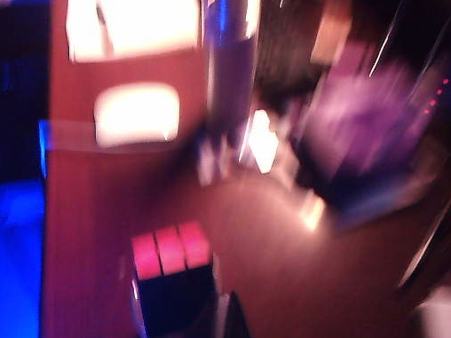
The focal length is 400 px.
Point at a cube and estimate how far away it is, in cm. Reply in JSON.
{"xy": [172, 281], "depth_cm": 31.3}
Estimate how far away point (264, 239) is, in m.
0.50
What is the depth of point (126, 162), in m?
0.56
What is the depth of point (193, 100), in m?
0.65
